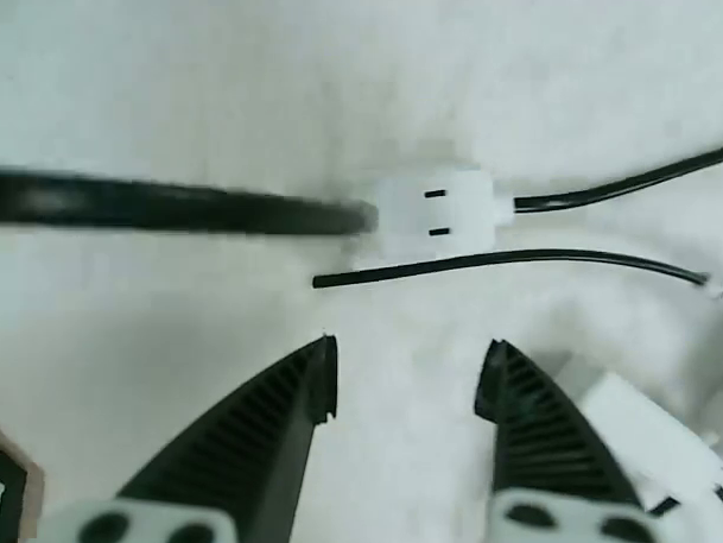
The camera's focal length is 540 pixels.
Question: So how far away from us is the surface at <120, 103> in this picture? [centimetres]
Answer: Approximately 19.4 cm

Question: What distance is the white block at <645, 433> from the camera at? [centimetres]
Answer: Approximately 18.1 cm

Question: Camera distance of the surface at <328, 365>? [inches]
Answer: Approximately 5.1 in

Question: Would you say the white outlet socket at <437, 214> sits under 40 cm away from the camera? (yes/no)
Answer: Yes

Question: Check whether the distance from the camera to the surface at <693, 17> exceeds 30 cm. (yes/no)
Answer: No

